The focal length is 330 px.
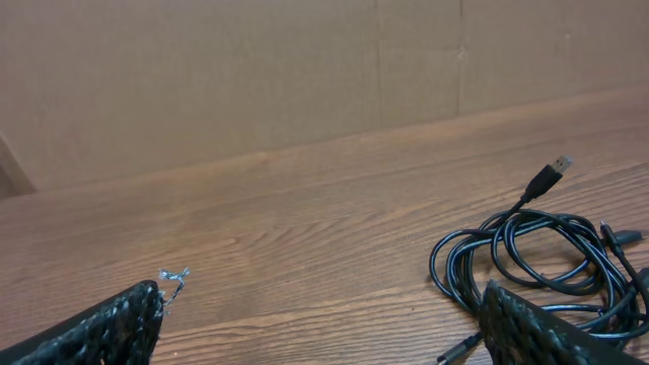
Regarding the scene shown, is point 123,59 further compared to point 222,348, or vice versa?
point 123,59

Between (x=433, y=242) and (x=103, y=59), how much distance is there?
56.2 cm

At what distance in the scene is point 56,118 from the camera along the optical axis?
55.4cm

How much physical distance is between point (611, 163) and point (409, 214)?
274 mm

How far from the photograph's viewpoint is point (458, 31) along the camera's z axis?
21.97 inches

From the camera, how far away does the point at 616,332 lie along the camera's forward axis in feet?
0.74

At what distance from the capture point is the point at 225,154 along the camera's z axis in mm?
616

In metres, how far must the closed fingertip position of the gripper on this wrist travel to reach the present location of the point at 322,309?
0.21

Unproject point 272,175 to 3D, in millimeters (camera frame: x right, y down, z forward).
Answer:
(-85, -12, 531)

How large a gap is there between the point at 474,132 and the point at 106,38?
1.997 feet

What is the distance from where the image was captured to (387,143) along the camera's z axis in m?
0.57

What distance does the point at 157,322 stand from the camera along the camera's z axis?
94 mm

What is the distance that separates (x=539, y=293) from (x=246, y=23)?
52.2 cm

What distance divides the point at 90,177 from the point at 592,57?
0.96 m

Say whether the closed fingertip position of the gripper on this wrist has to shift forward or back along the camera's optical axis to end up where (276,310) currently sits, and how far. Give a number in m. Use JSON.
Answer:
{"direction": "forward", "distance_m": 0.205}

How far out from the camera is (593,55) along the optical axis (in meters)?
0.60

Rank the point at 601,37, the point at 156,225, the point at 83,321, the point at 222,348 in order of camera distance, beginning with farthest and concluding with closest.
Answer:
the point at 601,37 → the point at 156,225 → the point at 222,348 → the point at 83,321

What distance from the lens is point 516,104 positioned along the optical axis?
0.63 meters

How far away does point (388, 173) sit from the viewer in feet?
1.57

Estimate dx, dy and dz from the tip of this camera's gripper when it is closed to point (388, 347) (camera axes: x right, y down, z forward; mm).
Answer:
(50, 93, 159)

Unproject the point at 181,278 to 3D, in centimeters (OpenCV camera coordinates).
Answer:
(-15.7, 10.3, 35.6)

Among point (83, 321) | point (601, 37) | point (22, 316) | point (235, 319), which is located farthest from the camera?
point (601, 37)

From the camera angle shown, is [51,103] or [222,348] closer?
[222,348]

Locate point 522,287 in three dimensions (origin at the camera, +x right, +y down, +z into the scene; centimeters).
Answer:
(17.0, 9.0, 28.2)

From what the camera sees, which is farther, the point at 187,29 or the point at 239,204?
the point at 187,29

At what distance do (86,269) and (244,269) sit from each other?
0.683ft

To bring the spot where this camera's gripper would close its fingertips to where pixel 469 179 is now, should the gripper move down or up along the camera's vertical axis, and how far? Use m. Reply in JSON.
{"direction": "up", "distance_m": 0.038}
